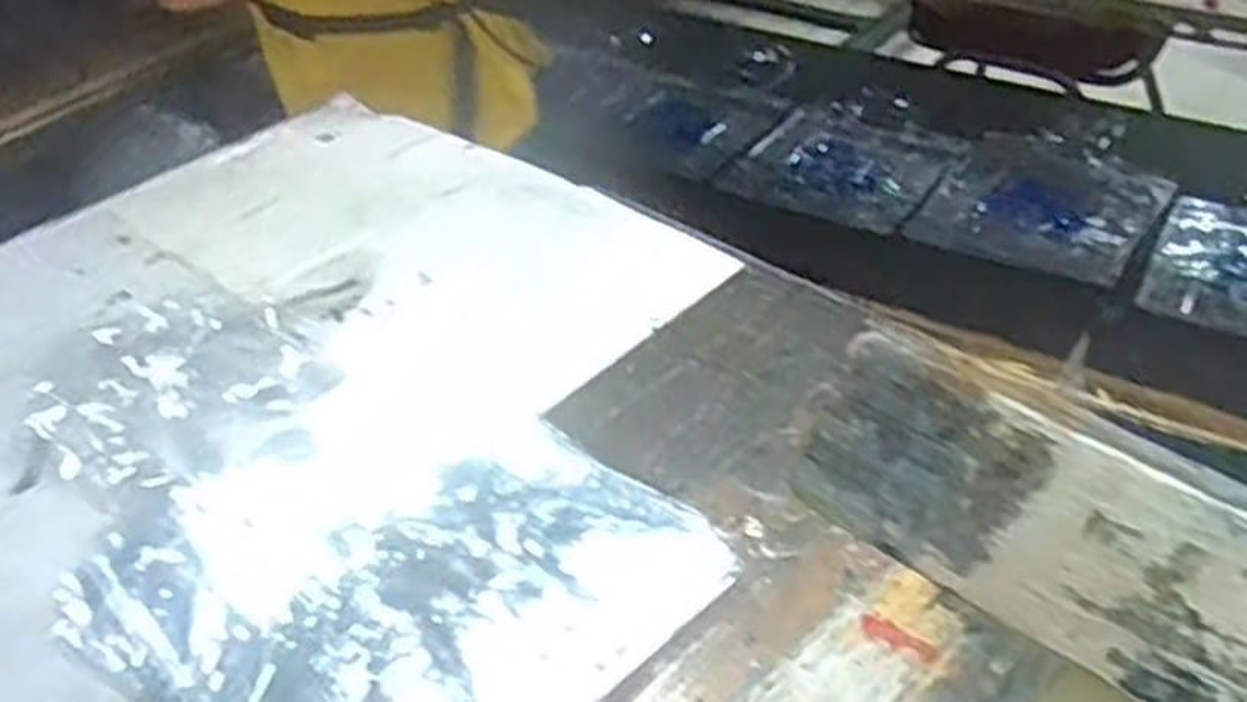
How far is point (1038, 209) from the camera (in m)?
1.456
